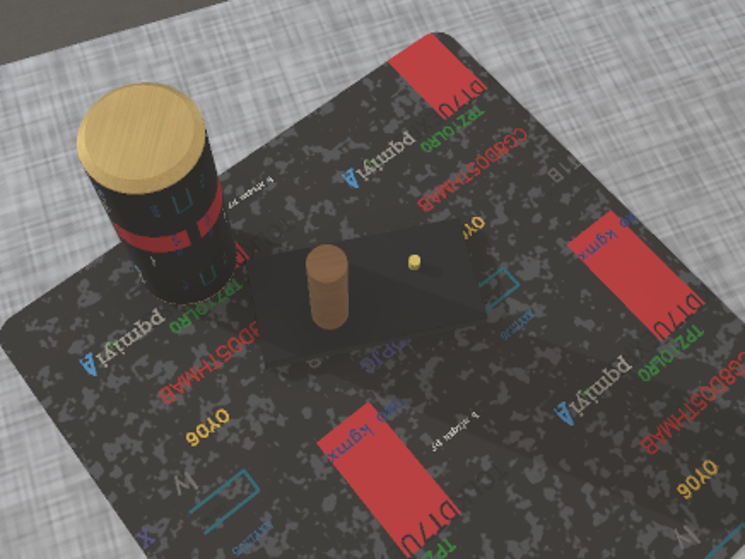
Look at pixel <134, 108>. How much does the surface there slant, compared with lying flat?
approximately 0°
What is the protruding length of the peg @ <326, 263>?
approximately 2.5 inches
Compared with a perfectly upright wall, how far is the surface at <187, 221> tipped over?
approximately 0°
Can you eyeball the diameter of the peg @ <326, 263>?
approximately 0.7 inches
